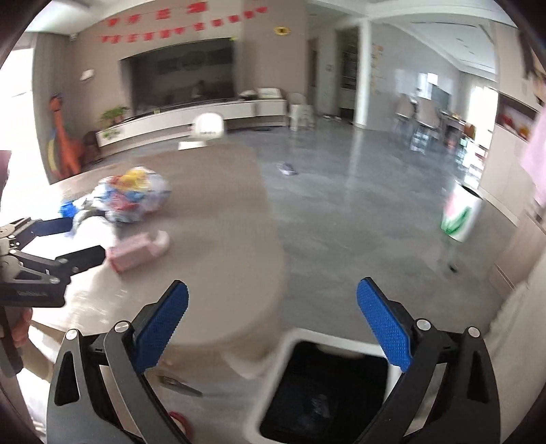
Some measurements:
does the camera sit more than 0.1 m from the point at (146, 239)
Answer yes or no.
Yes.
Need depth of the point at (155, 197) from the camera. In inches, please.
11.9 in.
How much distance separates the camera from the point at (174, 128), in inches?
95.0 in.
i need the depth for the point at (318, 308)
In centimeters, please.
62.4 cm.
